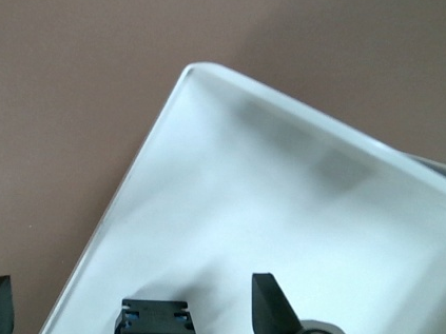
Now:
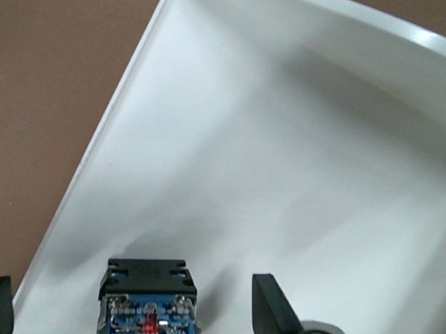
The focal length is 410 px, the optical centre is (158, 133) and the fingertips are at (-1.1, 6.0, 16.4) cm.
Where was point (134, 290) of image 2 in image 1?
[144, 333]
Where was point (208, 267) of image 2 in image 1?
[206, 308]
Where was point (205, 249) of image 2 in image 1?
[204, 292]
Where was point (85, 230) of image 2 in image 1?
[104, 274]
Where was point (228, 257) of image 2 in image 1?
[224, 299]
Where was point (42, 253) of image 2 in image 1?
[67, 293]
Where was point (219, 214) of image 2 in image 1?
[217, 263]
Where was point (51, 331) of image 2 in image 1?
out of view
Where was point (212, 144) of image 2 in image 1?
[213, 205]
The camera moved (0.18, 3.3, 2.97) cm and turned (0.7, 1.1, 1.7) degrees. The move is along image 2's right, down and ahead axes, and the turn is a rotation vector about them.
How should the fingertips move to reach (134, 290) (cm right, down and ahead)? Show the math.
Same point in image 1: (144, 333)
Lens distortion: small
Corrected for the turn = (144, 333) rotated by (-0.7, -1.1, -1.7) degrees = (142, 340)
Shift in y = 340 - 290 = 50 px
Pixels from centre = 340 - 133 = 207 px
Depth = (focal length * move down - pixels from centre * move ahead) / shift = (410 * 3.3 - 207 * 2.97) / 50 = (1353 - 614.79) / 50 = 738.21 / 50 = 14.8 cm
Right of the camera = (x - centre x) * depth / focal length = (134 - 158) * 14.8 / 410 = -0.9 cm
Down from the camera = (y - centre y) * depth / focal length = (290 - 133) * 14.8 / 410 = 5.7 cm
Offset = (right, down, depth) - fingertips = (-0.9, 5.7, 14.8) - (-1.1, 6.0, 16.4) = (0.2, -0.3, -1.6) cm
Between the fingers? yes
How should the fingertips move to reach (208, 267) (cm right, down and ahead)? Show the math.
Same point in image 1: (206, 308)
Lens distortion: small
Corrected for the turn = (206, 308) rotated by (-0.7, -1.1, -1.7) degrees = (204, 312)
Shift in y = 312 - 267 = 45 px
Pixels from centre = 312 - 133 = 179 px
Depth = (focal length * move down - pixels from centre * move ahead) / shift = (410 * 3.3 - 179 * 2.97) / 45 = (1353 - 531.63) / 45 = 821.37 / 45 = 18.3 cm
Right of the camera = (x - centre x) * depth / focal length = (208 - 158) * 18.3 / 410 = 2.2 cm
Down from the camera = (y - centre y) * depth / focal length = (267 - 133) * 18.3 / 410 = 6.0 cm
Offset = (right, down, depth) - fingertips = (2.2, 6.0, 18.3) - (-1.1, 6.0, 16.4) = (3.3, 0.0, 1.9) cm
Between the fingers? no
